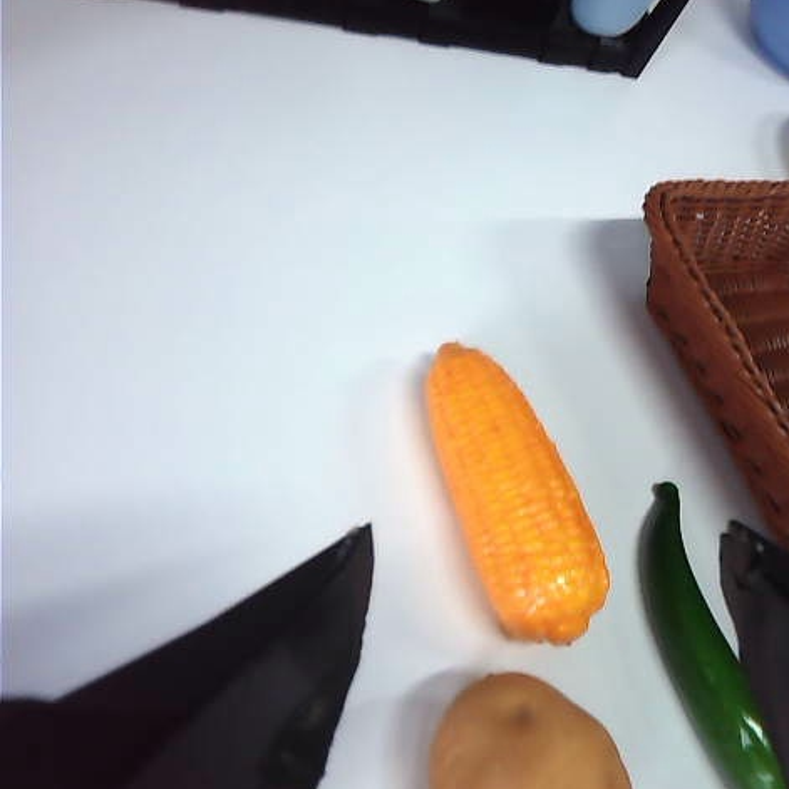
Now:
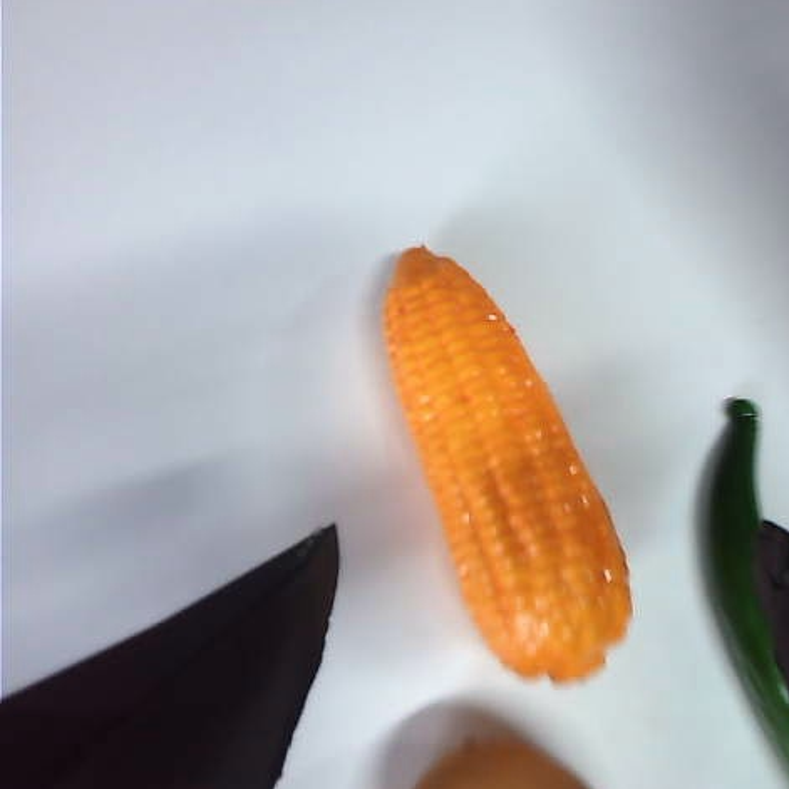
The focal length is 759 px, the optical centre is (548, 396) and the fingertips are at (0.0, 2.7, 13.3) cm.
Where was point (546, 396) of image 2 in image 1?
[547, 437]
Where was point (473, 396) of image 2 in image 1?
[501, 427]
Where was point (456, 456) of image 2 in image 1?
[488, 466]
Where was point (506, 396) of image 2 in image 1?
[524, 430]
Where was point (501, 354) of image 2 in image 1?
[520, 404]
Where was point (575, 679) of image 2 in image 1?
[566, 637]
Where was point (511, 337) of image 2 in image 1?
[522, 399]
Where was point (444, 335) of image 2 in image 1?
[481, 389]
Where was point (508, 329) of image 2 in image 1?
[520, 394]
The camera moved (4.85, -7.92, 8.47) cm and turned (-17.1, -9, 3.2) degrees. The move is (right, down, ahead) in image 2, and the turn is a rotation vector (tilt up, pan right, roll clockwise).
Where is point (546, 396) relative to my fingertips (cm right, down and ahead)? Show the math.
Match in image 1: (547, 437)
Lens distortion: small
Corrected for the turn = (547, 437) rotated by (17.1, 9, -3.2) degrees = (666, 202)
Parallax in y = 202 - 396 = -194 px
Pixels from centre = 202 - 396 = -194 px
Depth = (focal length * move down - pixels from centre * move ahead) / parallax = (759 * (-7.92) - (-194) * 8.47) / (-194) = (-6011.28 - (-1643.18)) / (-194) = -4368.1 / (-194) = 22.5 cm
Right of the camera = (x - centre x) * depth / focal length = (546 - 548) * 22.5 / 759 = -0.1 cm
Down from the camera = (y - centre y) * depth / focal length = (396 - 396) * 22.5 / 759 = 0.0 cm
From the fingertips = (right, down, depth) - fingertips = (-0.1, 0.0, 22.5) - (0.0, 2.7, 13.3) = (-0.1, -2.7, 9.2) cm
Between the fingers? no
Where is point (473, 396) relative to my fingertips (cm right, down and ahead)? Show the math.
Match in image 1: (501, 427)
Lens distortion: small
Corrected for the turn = (501, 427) rotated by (17.1, 9, -3.2) degrees = (617, 195)
Parallax in y = 195 - 396 = -201 px
Pixels from centre = 195 - 396 = -201 px
Depth = (focal length * move down - pixels from centre * move ahead) / parallax = (759 * (-7.92) - (-201) * 8.47) / (-201) = (-6011.28 - (-1702.47)) / (-201) = -4308.81 / (-201) = 21.4 cm
Right of the camera = (x - centre x) * depth / focal length = (473 - 548) * 21.4 / 759 = -2.1 cm
Down from the camera = (y - centre y) * depth / focal length = (396 - 396) * 21.4 / 759 = 0.0 cm
From the fingertips = (right, down, depth) - fingertips = (-2.1, 0.0, 21.4) - (0.0, 2.7, 13.3) = (-2.1, -2.7, 8.1) cm
Between the fingers? no
